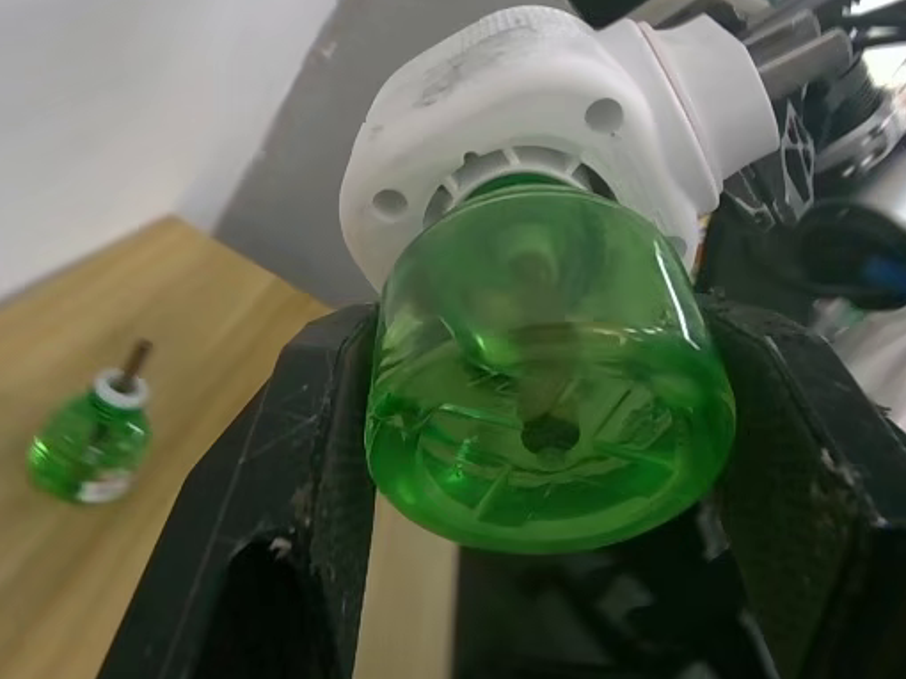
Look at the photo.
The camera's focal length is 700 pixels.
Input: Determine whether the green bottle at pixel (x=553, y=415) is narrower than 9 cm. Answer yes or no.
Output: yes
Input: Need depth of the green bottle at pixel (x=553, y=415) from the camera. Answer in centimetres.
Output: ~7.6 cm
